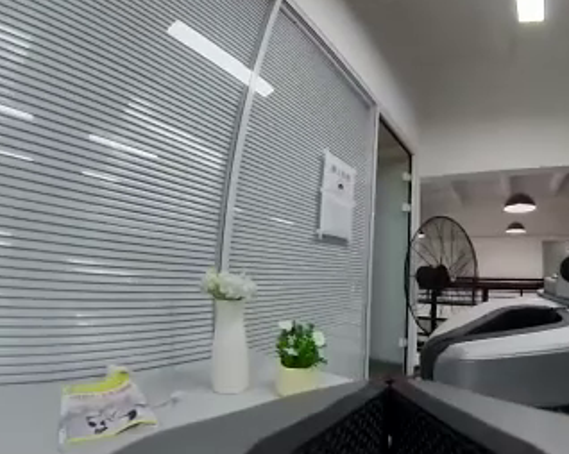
Looking from the camera, how much further away is the spot at (399, 65) than the spot at (165, 129)? Answer: That's about 1.49 meters.
Depth reading at the spot at (351, 176)? Answer: Its depth is about 1.71 meters.
Could you estimate how far the spot at (170, 260) is from the camera? Answer: That's 0.93 meters.
Camera-to-spot at (358, 306) range? Answer: I'd say 1.73 meters.
does the camera sit more than 1 meter from the spot at (399, 138) Answer: yes
From this vantage point, how far off is the spot at (274, 8)? Answer: I'd estimate 1.23 meters.
what is distance between the spot at (170, 260) and the spot at (351, 176) Answer: Estimated: 1.20 meters.
